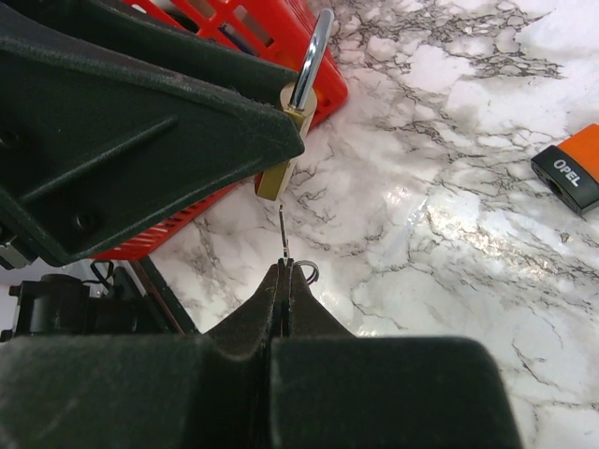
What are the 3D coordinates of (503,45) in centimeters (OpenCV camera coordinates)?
(16.2, -14.6, 29.3)

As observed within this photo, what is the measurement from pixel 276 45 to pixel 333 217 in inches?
6.18

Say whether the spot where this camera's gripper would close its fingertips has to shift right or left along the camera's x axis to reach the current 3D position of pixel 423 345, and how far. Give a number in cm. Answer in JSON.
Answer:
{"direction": "right", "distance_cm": 1.7}

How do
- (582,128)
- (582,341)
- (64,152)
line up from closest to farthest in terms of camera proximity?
(64,152) → (582,341) → (582,128)

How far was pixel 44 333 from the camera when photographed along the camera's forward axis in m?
0.385

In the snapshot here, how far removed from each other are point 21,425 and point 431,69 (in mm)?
363

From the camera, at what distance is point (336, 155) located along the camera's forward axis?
36.7cm

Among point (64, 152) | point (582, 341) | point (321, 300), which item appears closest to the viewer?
point (64, 152)

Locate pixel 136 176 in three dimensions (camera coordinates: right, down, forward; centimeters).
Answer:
(-5.0, -1.5, 10.9)

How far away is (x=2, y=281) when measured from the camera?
15.15 inches

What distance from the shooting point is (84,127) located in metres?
0.101

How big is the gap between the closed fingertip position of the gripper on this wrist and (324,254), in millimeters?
201

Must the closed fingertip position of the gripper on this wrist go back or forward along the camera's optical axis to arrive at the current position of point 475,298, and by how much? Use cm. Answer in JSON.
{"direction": "forward", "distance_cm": 11.2}

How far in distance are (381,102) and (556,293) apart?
218 millimetres

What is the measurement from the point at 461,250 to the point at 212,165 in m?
0.224

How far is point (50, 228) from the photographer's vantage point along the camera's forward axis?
0.106 m

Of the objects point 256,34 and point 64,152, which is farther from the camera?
point 256,34

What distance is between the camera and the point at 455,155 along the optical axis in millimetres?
295

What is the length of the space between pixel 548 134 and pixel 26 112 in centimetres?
29.8

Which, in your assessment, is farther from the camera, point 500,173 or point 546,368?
point 500,173

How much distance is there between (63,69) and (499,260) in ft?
0.877

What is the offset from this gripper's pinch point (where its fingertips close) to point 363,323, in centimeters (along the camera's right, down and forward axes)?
(5.8, 6.1, 15.9)

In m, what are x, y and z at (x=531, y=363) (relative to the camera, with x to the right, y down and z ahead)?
(0.147, 0.088, 0.233)

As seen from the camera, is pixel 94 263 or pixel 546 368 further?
pixel 94 263

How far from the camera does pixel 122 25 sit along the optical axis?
124 mm

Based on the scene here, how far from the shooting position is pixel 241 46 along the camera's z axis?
27.2 centimetres

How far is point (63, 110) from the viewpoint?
0.321 feet
